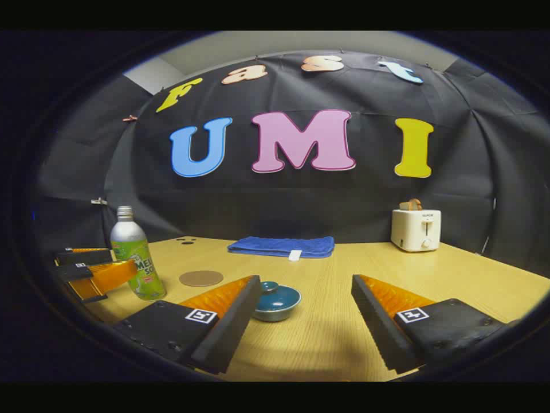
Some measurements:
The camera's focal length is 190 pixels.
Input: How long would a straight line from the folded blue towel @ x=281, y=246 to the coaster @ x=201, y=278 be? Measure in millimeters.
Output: 330 mm or so.
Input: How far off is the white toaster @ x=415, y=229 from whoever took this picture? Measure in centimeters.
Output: It's roughly 42.4 cm from the lens.
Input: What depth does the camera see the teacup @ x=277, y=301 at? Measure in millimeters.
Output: Its depth is about 196 mm.
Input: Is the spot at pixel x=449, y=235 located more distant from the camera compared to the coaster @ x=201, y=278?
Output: yep
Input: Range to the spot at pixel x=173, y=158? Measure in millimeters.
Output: 704 mm, roughly.
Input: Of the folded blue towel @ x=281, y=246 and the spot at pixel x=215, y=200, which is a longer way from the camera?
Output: The spot at pixel x=215, y=200 is further.
